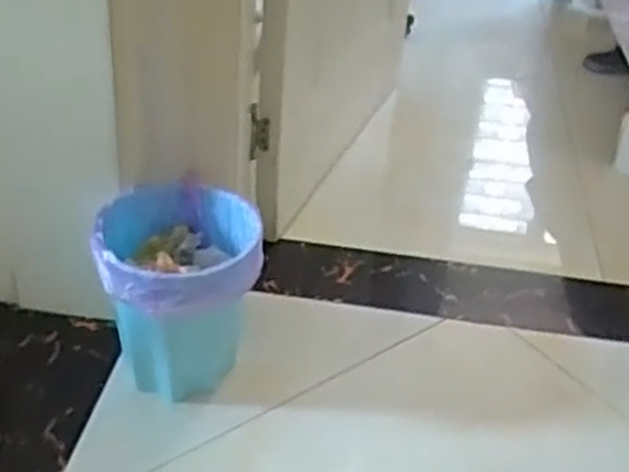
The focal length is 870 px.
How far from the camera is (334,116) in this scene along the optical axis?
168.8cm

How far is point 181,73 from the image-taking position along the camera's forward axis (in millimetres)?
1193

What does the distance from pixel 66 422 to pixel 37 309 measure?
23.4 centimetres

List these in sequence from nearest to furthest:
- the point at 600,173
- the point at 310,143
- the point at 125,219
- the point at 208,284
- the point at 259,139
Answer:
the point at 208,284
the point at 125,219
the point at 259,139
the point at 310,143
the point at 600,173

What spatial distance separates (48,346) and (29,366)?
4.6 cm

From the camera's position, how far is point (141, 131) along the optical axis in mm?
1209

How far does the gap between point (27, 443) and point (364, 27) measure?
3.292ft

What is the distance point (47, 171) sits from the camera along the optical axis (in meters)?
1.234

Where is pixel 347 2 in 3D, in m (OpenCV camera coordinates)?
(0.060, -0.427, 1.596)

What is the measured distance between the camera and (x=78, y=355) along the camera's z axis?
1326mm

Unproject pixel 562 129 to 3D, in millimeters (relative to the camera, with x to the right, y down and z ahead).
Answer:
(588, -254, 2051)

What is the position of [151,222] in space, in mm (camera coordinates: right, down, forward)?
(-230, -20, 1245)

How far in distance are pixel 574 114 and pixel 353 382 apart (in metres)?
1.057

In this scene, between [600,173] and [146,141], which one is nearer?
[146,141]

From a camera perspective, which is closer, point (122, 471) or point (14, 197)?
point (122, 471)

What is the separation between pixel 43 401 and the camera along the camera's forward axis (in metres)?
1.243

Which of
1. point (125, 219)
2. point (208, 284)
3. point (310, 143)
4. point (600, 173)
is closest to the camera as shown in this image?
point (208, 284)

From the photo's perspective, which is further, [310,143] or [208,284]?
[310,143]

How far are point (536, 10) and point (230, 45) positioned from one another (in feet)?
5.556

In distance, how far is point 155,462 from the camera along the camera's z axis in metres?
1.153

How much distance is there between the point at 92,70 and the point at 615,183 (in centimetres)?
110.8

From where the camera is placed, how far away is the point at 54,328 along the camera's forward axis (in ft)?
4.468

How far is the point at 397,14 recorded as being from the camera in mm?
1873
